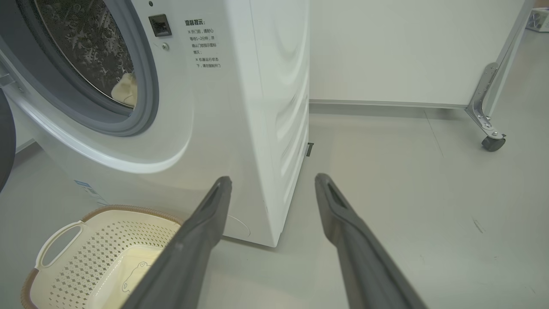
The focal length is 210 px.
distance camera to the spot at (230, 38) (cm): 20
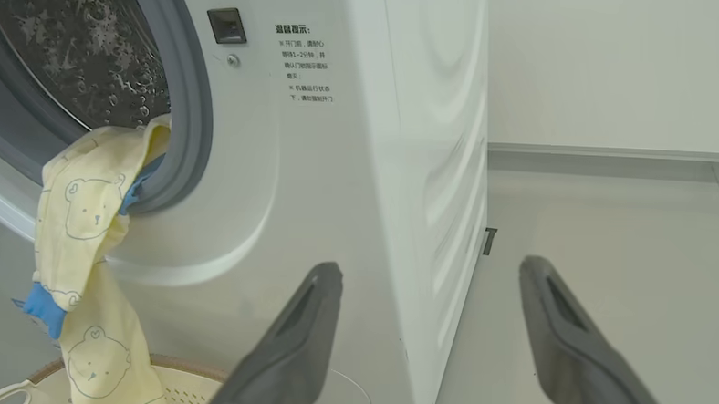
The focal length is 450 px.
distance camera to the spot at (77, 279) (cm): 43
